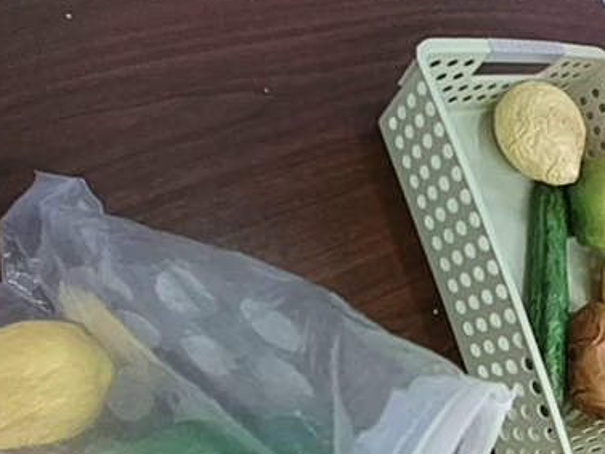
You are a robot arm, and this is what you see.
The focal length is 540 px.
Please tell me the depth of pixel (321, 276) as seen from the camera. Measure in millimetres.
336 mm
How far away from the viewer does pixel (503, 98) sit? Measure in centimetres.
39.3 cm
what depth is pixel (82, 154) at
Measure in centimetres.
31.5 cm
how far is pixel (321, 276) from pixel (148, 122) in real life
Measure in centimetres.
14.9 cm
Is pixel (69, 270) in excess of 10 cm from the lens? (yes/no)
yes
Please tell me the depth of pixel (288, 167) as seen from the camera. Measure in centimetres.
35.4 cm
